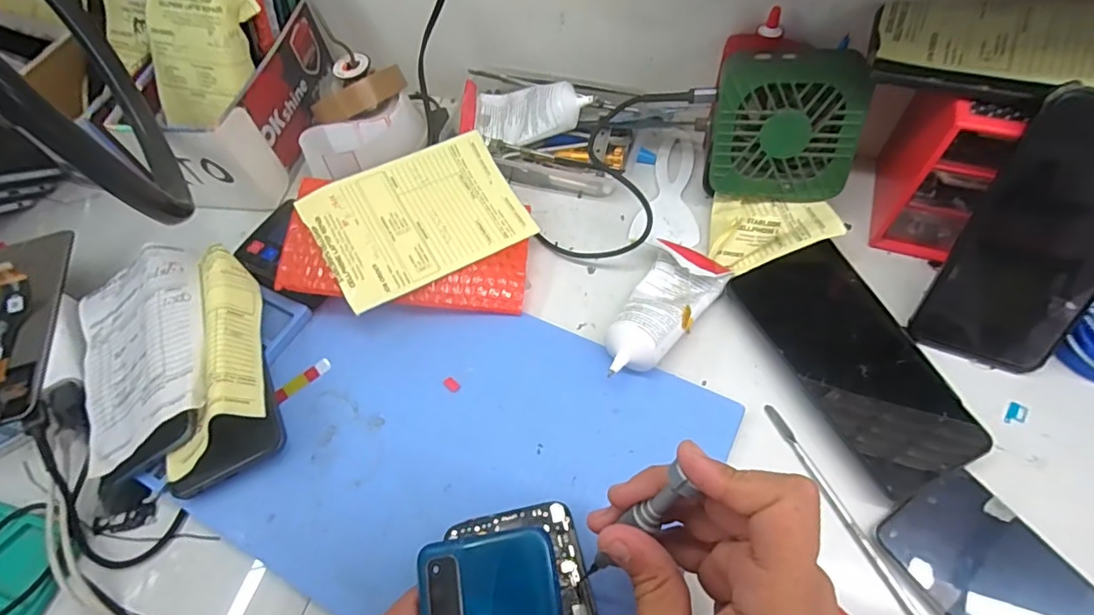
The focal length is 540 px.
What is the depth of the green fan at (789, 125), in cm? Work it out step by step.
Opposite edges: (708, 124), (864, 124)
Actual size ≈ 11.5 cm
Size in the image = 864 - 708 = 156 px
Depth = focal length · actual size / size in the image = 540 · 11.5 / 156 = 39.8 cm
